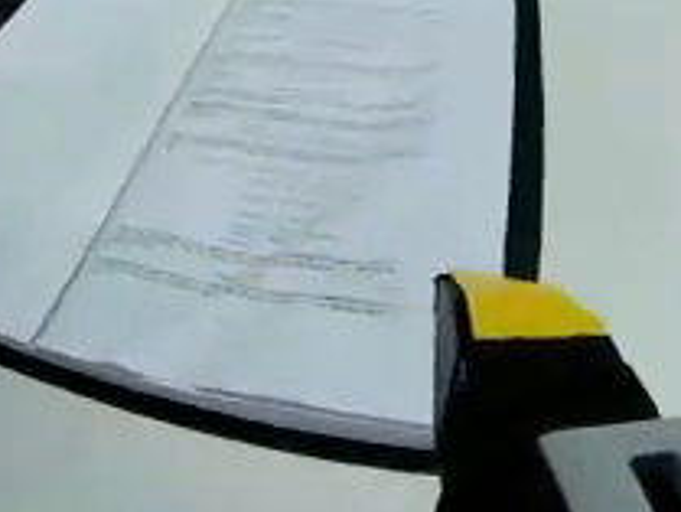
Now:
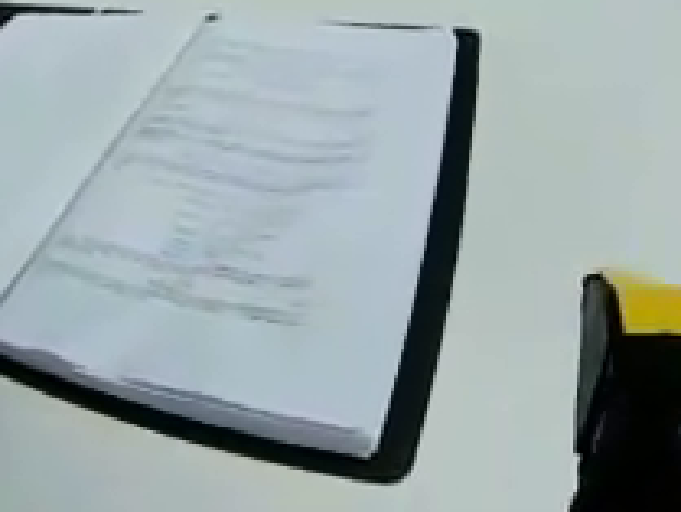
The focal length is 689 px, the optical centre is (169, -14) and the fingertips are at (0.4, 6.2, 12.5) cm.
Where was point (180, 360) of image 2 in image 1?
[259, 362]
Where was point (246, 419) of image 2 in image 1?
[333, 422]
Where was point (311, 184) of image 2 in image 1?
[381, 152]
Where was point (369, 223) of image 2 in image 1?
[447, 193]
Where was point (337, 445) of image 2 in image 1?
[424, 442]
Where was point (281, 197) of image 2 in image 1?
[350, 169]
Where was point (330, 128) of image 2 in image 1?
[393, 89]
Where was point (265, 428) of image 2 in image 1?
[354, 431]
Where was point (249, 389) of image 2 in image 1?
[335, 389]
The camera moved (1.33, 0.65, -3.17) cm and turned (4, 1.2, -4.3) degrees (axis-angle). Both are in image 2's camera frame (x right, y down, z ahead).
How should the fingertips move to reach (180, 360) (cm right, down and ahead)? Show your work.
In image 1: (259, 362)
Lens distortion: large, but it mostly cancels out here
With the camera's turn undone = (259, 362) rotated by (-4, -1.2, 4.3) degrees = (216, 432)
Disparity in y = 432 − 360 = 72 px
Pixels from centre = 432 − (-14) = 446 px
Depth = (focal length × move down − pixels from centre × move ahead) / disparity = (689 × 0.65 − 446 × (-3.17)) / 72 = (447.85 − (-1413.82)) / 72 = 1861.67 / 72 = 25.9 cm
Right of the camera ≈ 0.5 cm
Down from the camera ≈ 15.7 cm
From the fingertips = (right, down, depth) − fingertips = (0.5, 15.7, 25.9) − (0.4, 6.2, 12.5) = (0.1, 9.5, 13.4) cm
Between the fingers? no
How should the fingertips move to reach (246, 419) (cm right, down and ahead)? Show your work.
In image 1: (333, 422)
Lens distortion: too large to triangulate
Depth by eye ≈ 22.7 cm
Right of the camera ≈ 2.9 cm
Down from the camera ≈ 16.7 cm
From the fingertips = (right, down, depth) − fingertips = (2.9, 16.7, 22.7) − (0.4, 6.2, 12.5) = (2.5, 10.5, 10.2) cm
Between the fingers? no
